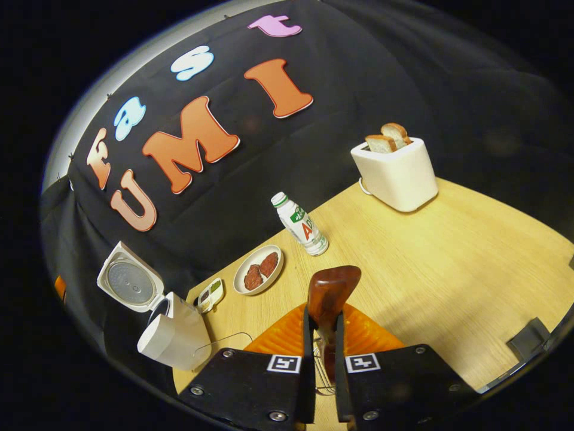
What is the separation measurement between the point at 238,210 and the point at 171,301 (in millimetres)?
487

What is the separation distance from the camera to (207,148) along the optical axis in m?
0.66

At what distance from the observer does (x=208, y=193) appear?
74.8 centimetres

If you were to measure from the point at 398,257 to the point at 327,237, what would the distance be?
0.779 ft

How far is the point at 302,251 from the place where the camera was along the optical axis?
55.2 cm

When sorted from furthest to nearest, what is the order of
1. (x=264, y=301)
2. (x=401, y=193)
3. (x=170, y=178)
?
1. (x=170, y=178)
2. (x=264, y=301)
3. (x=401, y=193)

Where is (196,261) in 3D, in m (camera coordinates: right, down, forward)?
(-0.491, 0.266, 0.916)

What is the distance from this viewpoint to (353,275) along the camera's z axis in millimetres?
92

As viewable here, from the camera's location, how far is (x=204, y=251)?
0.88m

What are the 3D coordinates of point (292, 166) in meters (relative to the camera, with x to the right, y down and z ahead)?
(0.015, -0.213, 0.714)

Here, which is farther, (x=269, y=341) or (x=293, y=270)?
(x=293, y=270)

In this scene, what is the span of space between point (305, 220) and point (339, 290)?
0.36 m

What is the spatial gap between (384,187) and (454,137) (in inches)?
22.22

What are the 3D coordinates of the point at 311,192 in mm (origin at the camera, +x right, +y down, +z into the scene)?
(96, -105, 766)

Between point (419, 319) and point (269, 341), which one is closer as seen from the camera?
point (269, 341)

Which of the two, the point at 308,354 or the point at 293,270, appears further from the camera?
the point at 293,270

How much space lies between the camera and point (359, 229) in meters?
0.46

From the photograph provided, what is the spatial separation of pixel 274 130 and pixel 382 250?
1.917 ft

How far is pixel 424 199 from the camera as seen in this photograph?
342mm

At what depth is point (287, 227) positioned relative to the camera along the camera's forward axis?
461mm

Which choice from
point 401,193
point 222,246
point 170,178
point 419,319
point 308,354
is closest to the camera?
point 308,354

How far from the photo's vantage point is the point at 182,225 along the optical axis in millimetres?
815

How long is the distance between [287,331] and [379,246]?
33.8 cm
